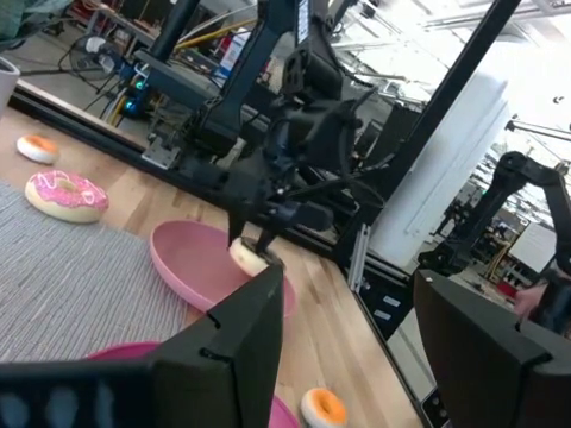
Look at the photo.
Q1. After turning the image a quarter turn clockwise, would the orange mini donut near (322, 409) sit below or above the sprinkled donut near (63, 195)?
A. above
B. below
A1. B. below

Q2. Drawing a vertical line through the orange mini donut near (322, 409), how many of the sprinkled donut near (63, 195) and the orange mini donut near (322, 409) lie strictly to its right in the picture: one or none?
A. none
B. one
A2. A. none

